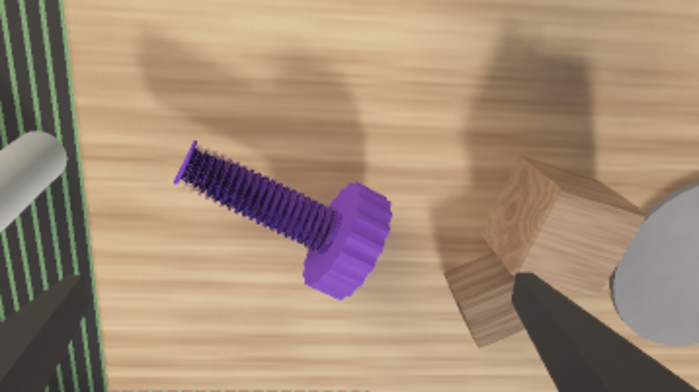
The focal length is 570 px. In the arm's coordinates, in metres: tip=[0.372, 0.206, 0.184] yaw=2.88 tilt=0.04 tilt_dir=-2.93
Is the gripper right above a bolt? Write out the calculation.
Bolt: at (307, 221)
Where the gripper would land: (290, 138)
Gap right in the picture: about 0.005 m
Gap up in the picture: about -0.024 m
Picture right, in the arm's axes = (cos(yaw), sin(yaw)) = (cos(2.88), sin(2.88)) = (-0.966, 0.259)
Picture up, in the arm's axes = (-sin(yaw), cos(yaw)) = (-0.259, -0.966)
Move = gap right * picture right + gap up * picture up = 0.005 * (-0.966, 0.259) + (-0.024) * (-0.259, -0.966) = (0.001, 0.024) m
Target = tip + move = (0.372, 0.206) + (0.001, 0.024) = (0.373, 0.230) m
Distance to move = sqrt(0.001^2 + 0.024^2) = 0.024 m
Lined up (within 0.02 m)? 0.024 >= 0.02, so no
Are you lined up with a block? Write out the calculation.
Block: at (485, 299)
Where the gripper would land: (290, 138)
Gap right in the picture: about 0.085 m
Gap up in the picture: about -0.065 m
Picture right, in the arm's axes = (cos(yaw), sin(yaw)) = (cos(2.88), sin(2.88)) = (-0.966, 0.259)
Picture up, in the arm's axes = (-sin(yaw), cos(yaw)) = (-0.259, -0.966)
Move = gap right * picture right + gap up * picture up = 0.085 * (-0.966, 0.259) + (-0.065) * (-0.259, -0.966) = (-0.065, 0.085) m
Target = tip + move = (0.372, 0.206) + (-0.065, 0.085) = (0.307, 0.291) m
Distance to move = sqrt((-0.065)^2 + 0.085^2) = 0.107 m
Lined up (within 0.02 m)? 0.107 >= 0.02, so no
